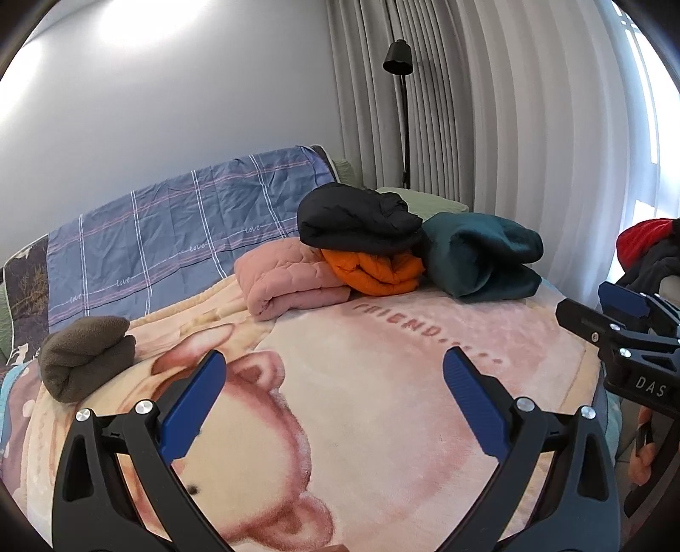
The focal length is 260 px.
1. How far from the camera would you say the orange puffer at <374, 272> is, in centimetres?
50
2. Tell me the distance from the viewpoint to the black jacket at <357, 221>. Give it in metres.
0.45
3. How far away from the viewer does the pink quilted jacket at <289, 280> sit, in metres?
0.49
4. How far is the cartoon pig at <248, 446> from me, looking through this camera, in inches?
10
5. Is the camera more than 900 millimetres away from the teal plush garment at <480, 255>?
No
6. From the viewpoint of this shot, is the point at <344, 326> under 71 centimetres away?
Yes
